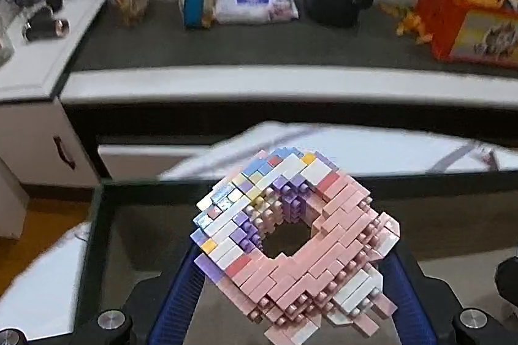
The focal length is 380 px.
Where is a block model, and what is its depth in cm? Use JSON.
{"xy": [333, 280], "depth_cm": 9.5}
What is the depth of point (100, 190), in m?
0.145
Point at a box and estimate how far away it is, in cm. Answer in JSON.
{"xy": [466, 31], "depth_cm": 74.9}
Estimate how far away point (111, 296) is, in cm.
14.4
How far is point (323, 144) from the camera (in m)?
0.242
